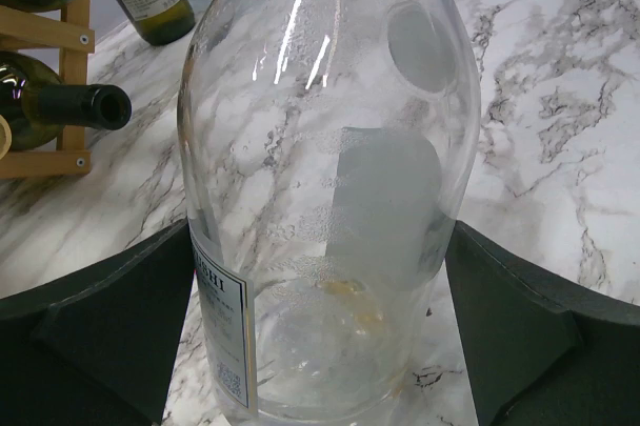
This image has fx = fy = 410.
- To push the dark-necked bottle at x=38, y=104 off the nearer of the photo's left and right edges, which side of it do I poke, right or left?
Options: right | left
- right
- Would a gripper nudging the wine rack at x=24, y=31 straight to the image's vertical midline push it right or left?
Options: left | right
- right
